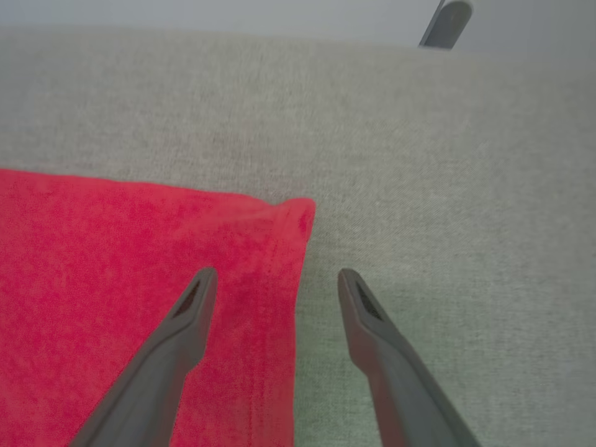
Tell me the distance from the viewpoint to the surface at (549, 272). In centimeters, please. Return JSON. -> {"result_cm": 18.2}
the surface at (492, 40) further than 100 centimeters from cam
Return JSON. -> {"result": false}
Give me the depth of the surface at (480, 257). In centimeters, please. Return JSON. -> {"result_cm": 17.8}
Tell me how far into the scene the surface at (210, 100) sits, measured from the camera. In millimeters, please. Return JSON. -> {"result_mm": 194}
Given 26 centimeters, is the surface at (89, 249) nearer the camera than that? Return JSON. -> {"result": true}
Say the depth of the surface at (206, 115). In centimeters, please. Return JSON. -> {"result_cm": 18.9}
